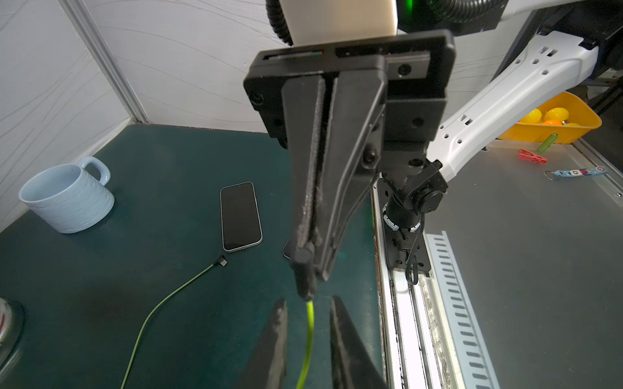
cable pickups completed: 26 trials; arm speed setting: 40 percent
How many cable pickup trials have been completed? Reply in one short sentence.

26 cable pickup trials have been completed.

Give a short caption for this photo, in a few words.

Robot gripper holding a green cable

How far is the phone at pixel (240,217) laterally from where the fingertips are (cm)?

13.4 to the left

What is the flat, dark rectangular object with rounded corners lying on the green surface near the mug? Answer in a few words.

A smartphone

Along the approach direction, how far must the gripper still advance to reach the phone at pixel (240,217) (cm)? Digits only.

30.2

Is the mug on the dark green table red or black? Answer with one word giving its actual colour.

Blue

